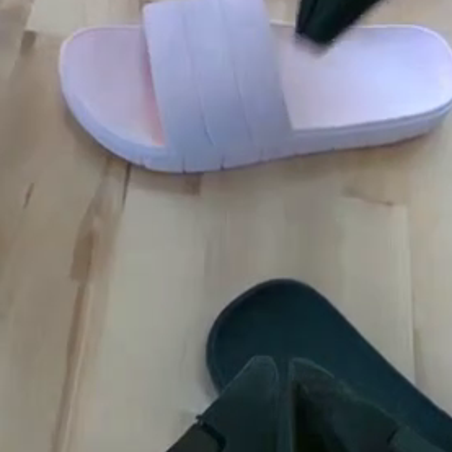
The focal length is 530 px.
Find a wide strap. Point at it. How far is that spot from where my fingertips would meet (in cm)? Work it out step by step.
Where the fingertips would meet: pixel (283, 379), depth ~ 11.0 cm
Wide strap: pixel (209, 38), depth ~ 29.6 cm
Ahead = object depth - fingertip depth = 29.6 - 11.0 = 18.6 cm
Right of the fingertips ~ -2.4 cm
Down from the fingertips ~ -15.9 cm
Distance = sqrt(ahead**2 + right**2 + down**2) = sqrt(18.6**2 + (-2.4)**2 + (-15.9)**2) = 24.6 cm
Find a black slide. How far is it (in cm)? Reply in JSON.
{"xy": [283, 323], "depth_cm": 27.3}
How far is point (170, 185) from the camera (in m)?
0.323
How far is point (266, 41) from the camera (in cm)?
29.2
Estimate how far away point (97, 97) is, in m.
0.312
